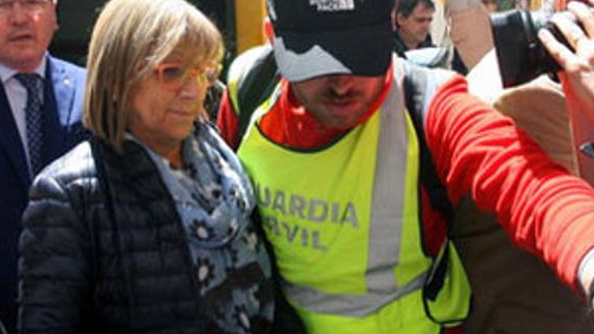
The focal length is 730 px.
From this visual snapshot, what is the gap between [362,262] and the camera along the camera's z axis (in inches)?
63.0

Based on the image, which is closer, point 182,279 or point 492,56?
point 182,279

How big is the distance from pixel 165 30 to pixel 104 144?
11.2 inches

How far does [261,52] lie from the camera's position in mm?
1840

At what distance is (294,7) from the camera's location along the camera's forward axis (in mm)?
1561

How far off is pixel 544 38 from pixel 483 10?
133 cm

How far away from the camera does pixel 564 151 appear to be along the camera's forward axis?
1610mm

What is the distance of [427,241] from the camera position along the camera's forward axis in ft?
5.32

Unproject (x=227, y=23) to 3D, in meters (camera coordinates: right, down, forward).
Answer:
(-0.73, -1.50, 7.60)

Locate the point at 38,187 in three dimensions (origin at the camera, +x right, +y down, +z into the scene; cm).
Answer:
(-55, 4, 154)

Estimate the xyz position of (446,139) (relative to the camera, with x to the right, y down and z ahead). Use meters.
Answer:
(0.31, -0.06, 1.52)

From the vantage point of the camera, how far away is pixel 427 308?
64.8 inches

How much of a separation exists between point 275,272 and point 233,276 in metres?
0.19

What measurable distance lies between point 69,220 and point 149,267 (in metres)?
0.19

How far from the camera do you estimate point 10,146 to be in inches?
91.7

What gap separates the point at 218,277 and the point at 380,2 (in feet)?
2.24

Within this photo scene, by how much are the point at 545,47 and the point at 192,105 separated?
75cm

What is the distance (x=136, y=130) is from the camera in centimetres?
162

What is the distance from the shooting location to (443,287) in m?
1.67

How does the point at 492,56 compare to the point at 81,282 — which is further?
the point at 492,56
